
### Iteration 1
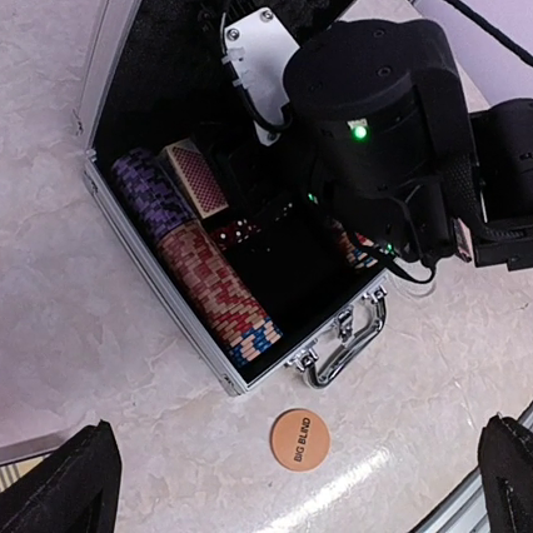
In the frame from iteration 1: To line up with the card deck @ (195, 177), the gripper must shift left.

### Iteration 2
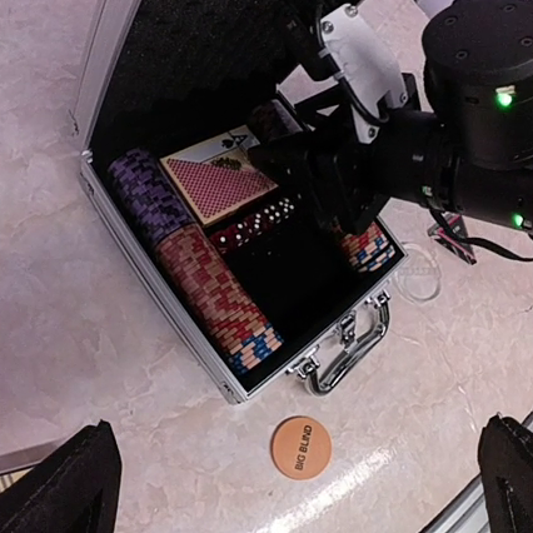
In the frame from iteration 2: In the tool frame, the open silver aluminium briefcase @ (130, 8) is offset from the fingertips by 0.072 m left, 0.102 m up and 0.133 m forward.
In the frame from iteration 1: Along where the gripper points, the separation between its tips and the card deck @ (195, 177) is 0.263 m.
